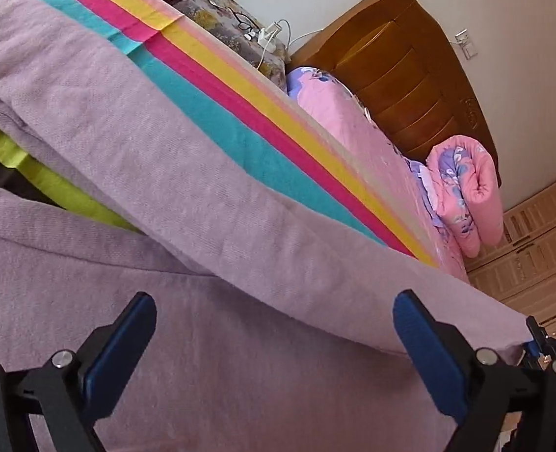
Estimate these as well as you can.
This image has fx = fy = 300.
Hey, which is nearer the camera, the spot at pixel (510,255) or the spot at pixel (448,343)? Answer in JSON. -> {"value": "spot at pixel (448,343)"}
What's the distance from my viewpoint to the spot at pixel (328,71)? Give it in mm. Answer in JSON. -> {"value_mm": 1254}
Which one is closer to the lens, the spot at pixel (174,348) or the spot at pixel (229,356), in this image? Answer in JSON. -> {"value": "spot at pixel (174,348)"}
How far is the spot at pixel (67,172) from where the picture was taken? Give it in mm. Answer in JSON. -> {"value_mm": 131}
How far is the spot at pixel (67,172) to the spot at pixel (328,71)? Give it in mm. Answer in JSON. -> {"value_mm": 1356}
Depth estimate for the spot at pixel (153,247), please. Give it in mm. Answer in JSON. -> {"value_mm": 152}
